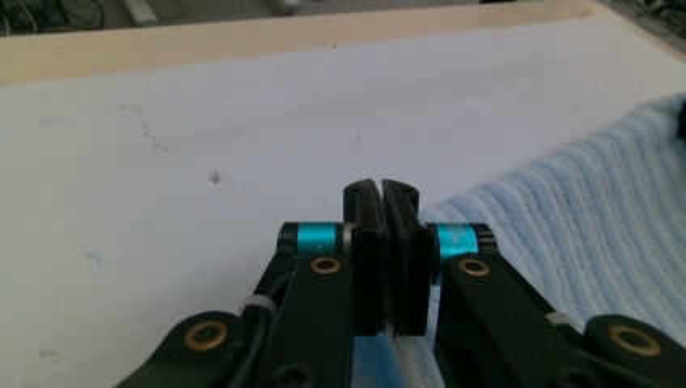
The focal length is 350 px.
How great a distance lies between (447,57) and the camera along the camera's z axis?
0.29 metres

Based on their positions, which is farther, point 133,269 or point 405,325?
point 133,269

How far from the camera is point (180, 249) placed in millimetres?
148

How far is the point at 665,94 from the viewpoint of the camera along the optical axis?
334 mm

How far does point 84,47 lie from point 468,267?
0.27 meters

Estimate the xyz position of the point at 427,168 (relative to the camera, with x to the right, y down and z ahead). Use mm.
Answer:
(50, -15, 207)

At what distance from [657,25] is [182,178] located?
3.54 metres

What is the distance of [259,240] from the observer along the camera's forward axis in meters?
0.16

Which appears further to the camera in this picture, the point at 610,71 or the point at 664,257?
the point at 610,71

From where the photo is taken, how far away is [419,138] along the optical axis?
222mm

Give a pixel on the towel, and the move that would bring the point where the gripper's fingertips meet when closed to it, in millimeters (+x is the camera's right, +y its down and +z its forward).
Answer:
[567, 219], offset (98, 5, 55)

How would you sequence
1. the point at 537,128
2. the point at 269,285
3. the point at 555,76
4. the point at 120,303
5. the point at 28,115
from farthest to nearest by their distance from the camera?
the point at 555,76
the point at 537,128
the point at 28,115
the point at 120,303
the point at 269,285

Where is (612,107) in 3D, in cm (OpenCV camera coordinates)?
(23.1, -7.4, 29.9)

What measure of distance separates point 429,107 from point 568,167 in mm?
99

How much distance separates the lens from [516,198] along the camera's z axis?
0.15m

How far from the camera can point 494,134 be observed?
0.788 ft

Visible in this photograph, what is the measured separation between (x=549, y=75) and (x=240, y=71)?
0.27m

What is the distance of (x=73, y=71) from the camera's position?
0.20 m
